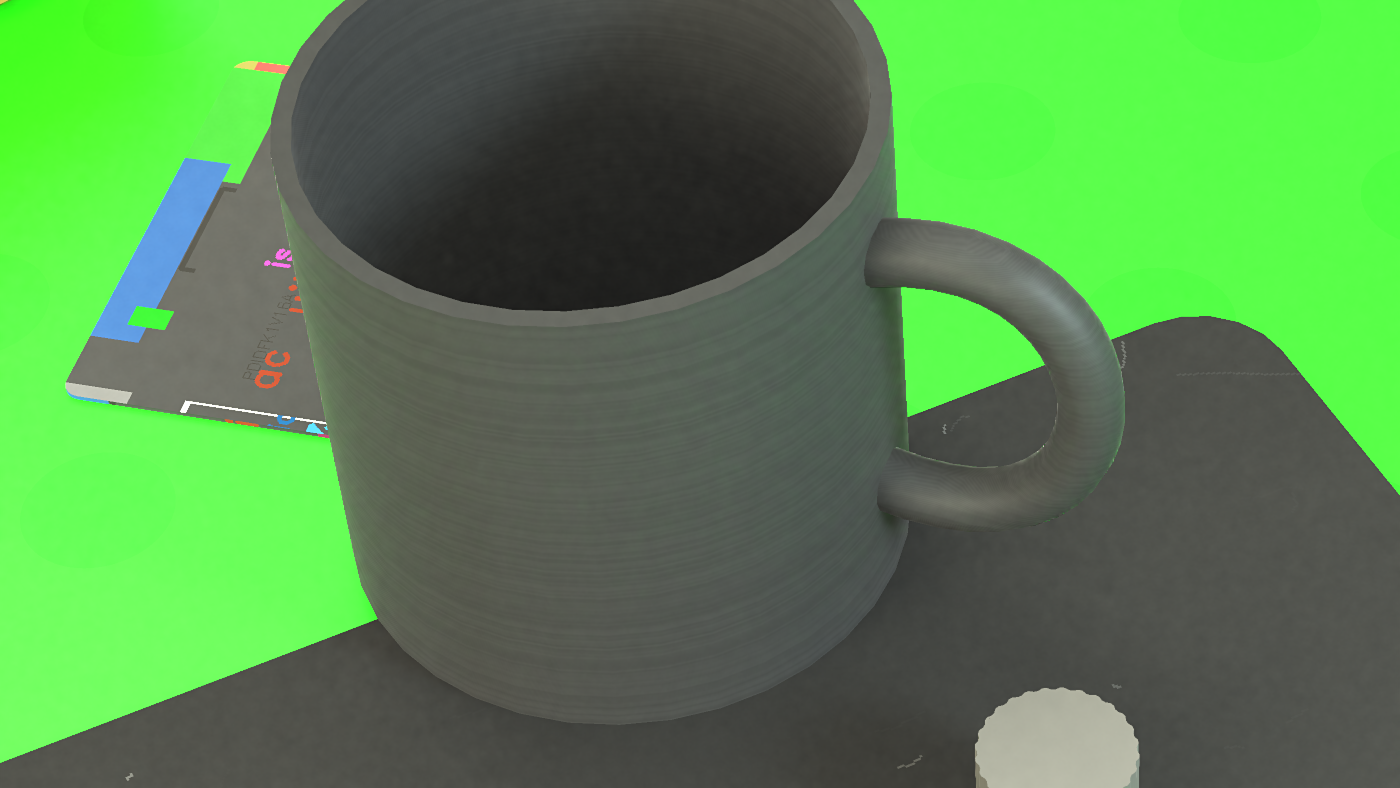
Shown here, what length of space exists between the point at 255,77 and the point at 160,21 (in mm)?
27

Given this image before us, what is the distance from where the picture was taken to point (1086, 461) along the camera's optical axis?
0.55 m

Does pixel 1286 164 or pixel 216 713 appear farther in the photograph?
pixel 1286 164

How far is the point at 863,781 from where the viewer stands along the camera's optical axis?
1.838 ft

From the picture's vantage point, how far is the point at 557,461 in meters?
0.53

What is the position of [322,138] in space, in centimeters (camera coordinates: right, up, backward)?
(-5.6, 3.8, -56.1)

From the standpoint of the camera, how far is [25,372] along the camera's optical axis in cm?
63.4

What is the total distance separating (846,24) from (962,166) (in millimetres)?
106

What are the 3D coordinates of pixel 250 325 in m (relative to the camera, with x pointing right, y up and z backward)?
(-0.076, 0.012, -0.637)

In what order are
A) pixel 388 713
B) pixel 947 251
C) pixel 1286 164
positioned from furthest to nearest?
1. pixel 1286 164
2. pixel 388 713
3. pixel 947 251

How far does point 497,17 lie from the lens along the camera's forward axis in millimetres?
580

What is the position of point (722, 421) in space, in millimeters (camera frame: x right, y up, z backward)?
(3, -4, -529)

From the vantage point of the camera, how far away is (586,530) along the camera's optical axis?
0.54 metres

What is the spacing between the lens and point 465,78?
1.919 ft

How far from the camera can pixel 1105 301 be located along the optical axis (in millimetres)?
628

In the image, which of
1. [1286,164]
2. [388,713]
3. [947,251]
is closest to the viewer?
[947,251]

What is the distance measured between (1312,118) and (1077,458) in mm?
133

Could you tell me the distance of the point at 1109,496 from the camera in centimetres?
59.6

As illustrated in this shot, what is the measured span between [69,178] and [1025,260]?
0.688 feet

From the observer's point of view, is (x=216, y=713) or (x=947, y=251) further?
(x=216, y=713)

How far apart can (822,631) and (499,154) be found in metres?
0.09

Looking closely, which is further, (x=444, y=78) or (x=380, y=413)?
(x=444, y=78)

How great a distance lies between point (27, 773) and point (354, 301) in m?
0.10
